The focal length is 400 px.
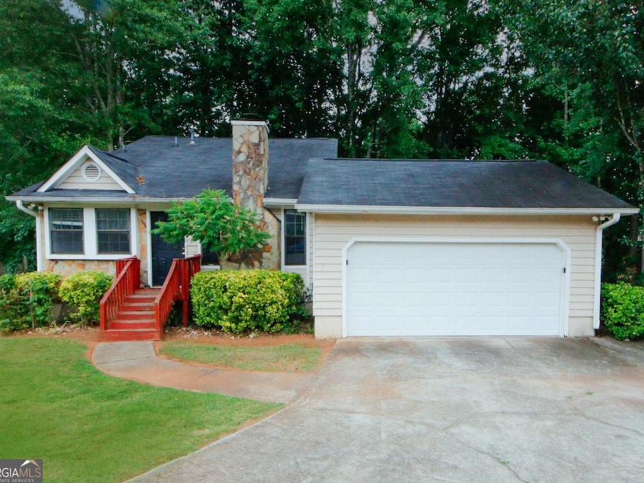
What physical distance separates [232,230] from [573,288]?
280 inches

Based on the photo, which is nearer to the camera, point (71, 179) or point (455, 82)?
point (71, 179)

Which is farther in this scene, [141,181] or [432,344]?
[141,181]

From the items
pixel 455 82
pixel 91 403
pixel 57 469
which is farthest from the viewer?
pixel 455 82

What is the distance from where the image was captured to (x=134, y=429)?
425cm

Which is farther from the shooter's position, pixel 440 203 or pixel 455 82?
pixel 455 82

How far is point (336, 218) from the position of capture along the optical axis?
26.3 feet

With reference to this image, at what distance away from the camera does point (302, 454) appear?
3.76 meters

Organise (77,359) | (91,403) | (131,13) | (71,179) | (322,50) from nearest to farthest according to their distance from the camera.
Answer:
(91,403) < (77,359) < (71,179) < (131,13) < (322,50)

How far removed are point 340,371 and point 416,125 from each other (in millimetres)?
14842

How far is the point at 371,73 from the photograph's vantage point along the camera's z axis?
17276 mm

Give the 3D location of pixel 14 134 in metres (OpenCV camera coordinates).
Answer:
(-9.28, -3.24, 12.43)

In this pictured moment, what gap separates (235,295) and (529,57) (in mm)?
8792

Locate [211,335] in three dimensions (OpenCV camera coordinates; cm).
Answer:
(-228, 195, 839)

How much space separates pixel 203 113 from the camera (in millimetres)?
20502

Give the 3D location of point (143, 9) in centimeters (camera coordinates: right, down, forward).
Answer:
(-632, -820, 1442)

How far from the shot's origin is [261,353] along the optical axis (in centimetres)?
706

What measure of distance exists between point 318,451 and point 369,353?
3388 millimetres

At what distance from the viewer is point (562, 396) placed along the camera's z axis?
5.18m

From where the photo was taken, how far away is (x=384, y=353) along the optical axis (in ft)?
23.2

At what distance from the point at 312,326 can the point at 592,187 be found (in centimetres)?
690

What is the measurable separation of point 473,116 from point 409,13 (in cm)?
681

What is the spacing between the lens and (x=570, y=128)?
12644mm
